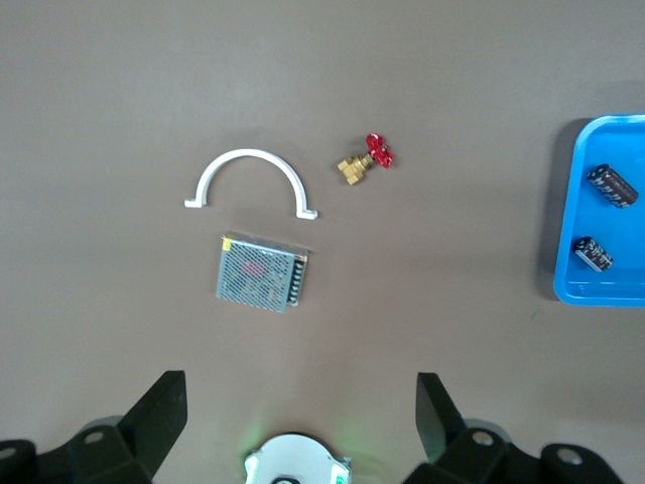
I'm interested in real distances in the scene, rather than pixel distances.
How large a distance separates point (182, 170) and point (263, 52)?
0.21 meters

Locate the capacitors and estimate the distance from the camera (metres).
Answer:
(613, 185), 0.515 metres

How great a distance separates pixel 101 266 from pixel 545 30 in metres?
0.75

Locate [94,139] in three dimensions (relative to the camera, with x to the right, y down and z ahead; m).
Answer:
(-0.357, -0.164, 0.597)

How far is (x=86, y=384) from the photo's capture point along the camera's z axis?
727 millimetres

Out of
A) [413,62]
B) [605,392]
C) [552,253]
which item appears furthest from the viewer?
[605,392]

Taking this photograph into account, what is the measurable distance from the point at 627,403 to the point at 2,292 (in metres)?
1.08

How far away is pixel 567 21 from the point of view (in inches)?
19.48

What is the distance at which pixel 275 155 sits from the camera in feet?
1.89

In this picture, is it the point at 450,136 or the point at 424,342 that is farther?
the point at 424,342

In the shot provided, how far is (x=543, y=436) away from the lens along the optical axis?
0.66m

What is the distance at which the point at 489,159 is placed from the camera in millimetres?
550

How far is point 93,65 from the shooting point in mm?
566

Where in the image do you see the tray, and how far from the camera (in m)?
[625,226], 0.556 m

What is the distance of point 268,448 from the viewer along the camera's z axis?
2.307ft

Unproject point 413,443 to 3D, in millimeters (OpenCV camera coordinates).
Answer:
(157, 351, 693)

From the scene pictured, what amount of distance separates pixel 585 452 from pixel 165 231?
24.64 inches

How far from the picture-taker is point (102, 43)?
0.56m

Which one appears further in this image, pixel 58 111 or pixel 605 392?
pixel 605 392
